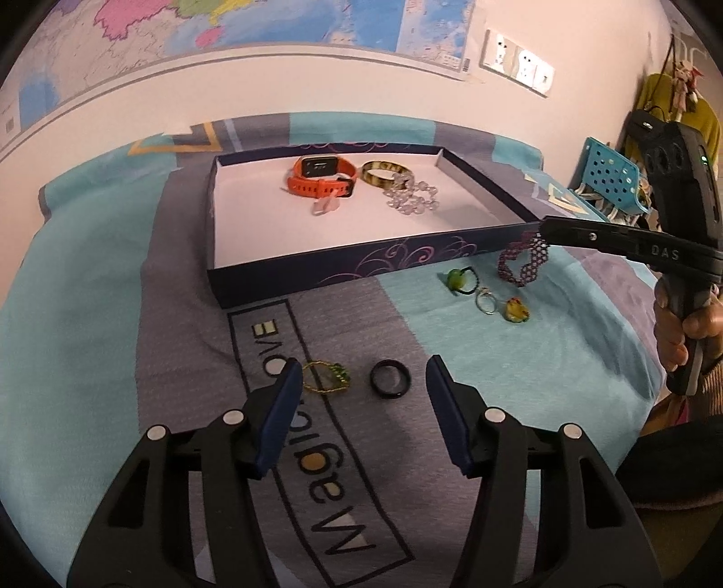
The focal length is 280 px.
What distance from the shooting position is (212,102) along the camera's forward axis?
0.27m

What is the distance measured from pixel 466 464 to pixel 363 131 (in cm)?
43.6

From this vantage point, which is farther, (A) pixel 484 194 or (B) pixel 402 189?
(A) pixel 484 194

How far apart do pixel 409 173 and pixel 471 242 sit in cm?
14.0

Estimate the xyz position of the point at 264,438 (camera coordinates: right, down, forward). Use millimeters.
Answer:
(-30, 43, 71)

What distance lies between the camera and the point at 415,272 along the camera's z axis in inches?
7.97

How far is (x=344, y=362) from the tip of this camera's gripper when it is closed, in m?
0.02

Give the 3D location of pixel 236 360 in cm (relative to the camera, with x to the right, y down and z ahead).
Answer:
(-6.8, 3.6, 13.4)

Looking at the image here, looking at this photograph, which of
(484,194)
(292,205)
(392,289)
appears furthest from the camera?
(484,194)

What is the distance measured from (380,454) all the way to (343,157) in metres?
0.30

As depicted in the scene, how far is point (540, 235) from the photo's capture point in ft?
0.55

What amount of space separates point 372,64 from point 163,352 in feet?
1.46

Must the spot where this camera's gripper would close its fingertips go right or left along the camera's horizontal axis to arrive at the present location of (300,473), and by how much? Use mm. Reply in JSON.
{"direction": "left", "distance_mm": 28}

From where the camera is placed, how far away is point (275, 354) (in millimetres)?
141

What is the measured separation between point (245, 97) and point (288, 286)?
1.040 feet

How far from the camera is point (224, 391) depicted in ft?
0.40

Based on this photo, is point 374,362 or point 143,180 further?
point 143,180

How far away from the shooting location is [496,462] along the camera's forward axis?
55mm

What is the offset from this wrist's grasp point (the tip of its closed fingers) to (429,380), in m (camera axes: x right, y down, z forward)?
(0.028, 0.003, -0.019)

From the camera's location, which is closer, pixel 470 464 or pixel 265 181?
pixel 470 464

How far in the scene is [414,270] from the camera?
20.4 centimetres

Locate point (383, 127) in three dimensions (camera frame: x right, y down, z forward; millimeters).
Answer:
(31, -261, 388)

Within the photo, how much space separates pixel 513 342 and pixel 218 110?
434mm

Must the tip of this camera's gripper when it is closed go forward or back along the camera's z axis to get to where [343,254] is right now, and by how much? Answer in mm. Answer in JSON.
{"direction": "forward", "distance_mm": 33}

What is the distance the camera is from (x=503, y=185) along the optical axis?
1.192 ft

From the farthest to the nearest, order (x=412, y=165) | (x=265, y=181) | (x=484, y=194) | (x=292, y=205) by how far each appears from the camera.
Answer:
1. (x=412, y=165)
2. (x=484, y=194)
3. (x=265, y=181)
4. (x=292, y=205)

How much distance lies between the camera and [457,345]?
164mm
